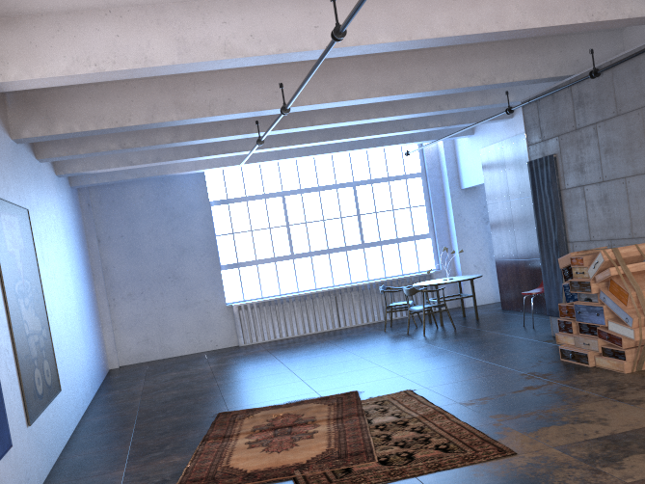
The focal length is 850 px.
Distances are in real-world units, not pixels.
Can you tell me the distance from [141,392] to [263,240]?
5639 mm

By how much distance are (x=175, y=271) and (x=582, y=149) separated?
9.39 meters

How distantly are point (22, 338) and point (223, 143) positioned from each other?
256 inches

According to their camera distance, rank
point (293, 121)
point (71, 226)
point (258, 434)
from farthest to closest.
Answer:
point (71, 226)
point (293, 121)
point (258, 434)

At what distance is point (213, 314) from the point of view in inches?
688

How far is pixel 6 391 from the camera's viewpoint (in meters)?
7.10

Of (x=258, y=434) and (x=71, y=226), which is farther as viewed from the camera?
(x=71, y=226)

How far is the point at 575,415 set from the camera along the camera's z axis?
724 centimetres

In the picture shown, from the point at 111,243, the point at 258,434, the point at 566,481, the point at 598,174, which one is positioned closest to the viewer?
the point at 566,481

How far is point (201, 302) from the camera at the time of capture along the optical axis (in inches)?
687

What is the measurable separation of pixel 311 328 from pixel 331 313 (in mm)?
504

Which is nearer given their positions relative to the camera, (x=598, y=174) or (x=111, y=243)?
(x=598, y=174)

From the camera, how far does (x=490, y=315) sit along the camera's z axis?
15.8 m

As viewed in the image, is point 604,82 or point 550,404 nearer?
point 550,404

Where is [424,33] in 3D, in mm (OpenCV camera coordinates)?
(915, -1857, 7744)

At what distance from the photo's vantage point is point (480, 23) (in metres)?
7.84

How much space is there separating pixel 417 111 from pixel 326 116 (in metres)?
1.36

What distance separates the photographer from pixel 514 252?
1559 cm

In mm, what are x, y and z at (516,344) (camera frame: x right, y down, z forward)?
(2714, 1433, 11762)

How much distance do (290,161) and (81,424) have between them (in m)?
8.48

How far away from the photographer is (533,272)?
585 inches

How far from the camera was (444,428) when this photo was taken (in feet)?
24.4

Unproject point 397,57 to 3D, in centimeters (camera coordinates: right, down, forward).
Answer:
(93, -226, 1064)
